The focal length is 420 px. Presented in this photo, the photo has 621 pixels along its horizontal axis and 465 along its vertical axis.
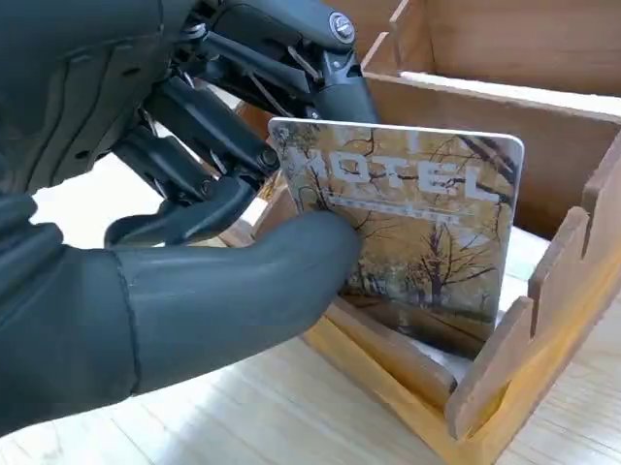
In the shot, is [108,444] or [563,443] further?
[108,444]

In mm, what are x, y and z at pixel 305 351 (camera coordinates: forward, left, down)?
(203, 2, 57)

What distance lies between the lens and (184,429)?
19.1cm

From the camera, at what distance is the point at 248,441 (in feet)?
0.580

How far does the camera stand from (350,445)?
0.534ft

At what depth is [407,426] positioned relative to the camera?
0.160 meters

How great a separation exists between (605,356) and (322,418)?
11.3 cm

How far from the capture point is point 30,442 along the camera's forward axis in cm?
21.1

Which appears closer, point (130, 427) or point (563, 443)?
point (563, 443)

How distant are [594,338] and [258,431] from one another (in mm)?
142

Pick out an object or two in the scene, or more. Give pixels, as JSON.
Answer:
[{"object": "card", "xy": [421, 243]}]

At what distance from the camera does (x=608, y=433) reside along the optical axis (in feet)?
0.450

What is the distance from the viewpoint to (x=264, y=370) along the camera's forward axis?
7.92 inches

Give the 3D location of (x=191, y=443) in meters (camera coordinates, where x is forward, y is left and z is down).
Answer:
(0.184, 0.052, 0.092)

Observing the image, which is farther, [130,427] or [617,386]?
[130,427]

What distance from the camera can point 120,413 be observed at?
208 mm
